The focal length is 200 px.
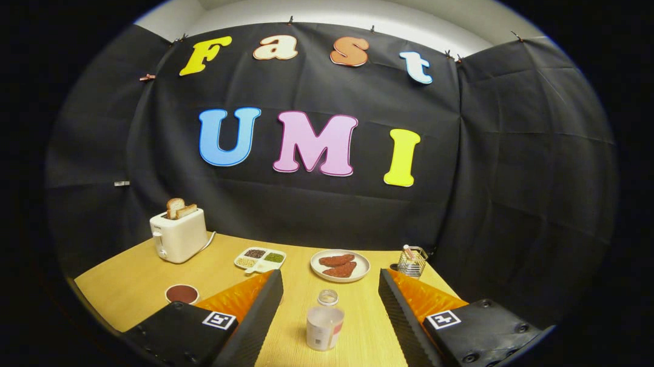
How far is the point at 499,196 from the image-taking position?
0.610m

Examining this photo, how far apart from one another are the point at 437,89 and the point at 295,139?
826 mm

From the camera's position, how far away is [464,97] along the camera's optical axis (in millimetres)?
826

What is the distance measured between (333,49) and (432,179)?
91.7cm

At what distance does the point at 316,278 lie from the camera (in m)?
0.504

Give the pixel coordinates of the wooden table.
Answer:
(124, 287)

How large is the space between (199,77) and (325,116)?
0.769m

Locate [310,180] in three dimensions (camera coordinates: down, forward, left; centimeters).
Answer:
(-1.7, 84.0, 6.8)

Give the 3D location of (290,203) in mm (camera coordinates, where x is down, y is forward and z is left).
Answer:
(96, 842, 158)

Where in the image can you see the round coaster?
(182,294)

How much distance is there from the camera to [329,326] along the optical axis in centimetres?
20.8

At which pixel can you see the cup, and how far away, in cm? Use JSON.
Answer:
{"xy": [324, 327], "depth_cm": 20.7}

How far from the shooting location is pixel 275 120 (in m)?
0.814

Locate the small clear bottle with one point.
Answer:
(327, 297)

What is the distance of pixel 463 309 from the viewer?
5.8cm

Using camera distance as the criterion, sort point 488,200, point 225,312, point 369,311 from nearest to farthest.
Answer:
1. point 225,312
2. point 369,311
3. point 488,200

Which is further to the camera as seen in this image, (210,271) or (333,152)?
(333,152)

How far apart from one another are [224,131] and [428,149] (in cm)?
96.6

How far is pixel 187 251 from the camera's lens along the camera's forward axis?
0.509 meters

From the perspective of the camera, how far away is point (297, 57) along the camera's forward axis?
0.797 meters

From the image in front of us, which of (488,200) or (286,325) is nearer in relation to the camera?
(286,325)
